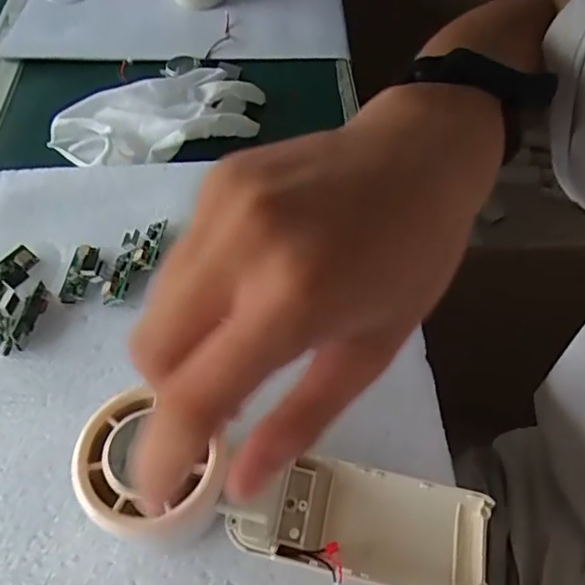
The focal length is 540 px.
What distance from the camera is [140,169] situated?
38.3 centimetres

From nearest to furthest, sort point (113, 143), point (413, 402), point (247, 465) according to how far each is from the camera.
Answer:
point (247, 465) → point (413, 402) → point (113, 143)

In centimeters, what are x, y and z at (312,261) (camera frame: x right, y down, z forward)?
(0.5, -0.8, 14.0)

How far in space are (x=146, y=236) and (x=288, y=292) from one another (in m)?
0.22

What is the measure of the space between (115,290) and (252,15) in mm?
363

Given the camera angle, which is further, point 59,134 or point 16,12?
point 16,12

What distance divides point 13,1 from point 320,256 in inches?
23.27

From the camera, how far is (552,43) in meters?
0.27

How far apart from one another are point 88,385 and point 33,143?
0.25m

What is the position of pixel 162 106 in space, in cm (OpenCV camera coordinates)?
(-10.1, -14.4, 41.8)

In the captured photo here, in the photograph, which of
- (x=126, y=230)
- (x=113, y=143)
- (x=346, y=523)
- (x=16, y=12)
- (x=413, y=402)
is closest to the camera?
(x=346, y=523)

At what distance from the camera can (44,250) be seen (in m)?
0.34

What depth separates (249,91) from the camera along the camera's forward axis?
0.45 metres

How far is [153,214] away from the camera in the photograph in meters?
0.35

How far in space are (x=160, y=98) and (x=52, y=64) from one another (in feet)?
0.51

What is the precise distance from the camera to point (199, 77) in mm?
449

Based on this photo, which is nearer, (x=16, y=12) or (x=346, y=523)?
(x=346, y=523)

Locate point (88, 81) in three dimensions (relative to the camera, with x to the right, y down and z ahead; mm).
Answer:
(-181, -187, 478)

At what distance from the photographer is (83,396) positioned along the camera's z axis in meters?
0.28

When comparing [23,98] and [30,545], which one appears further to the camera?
[23,98]

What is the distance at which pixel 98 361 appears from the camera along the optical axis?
288 millimetres

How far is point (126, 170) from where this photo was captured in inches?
15.16
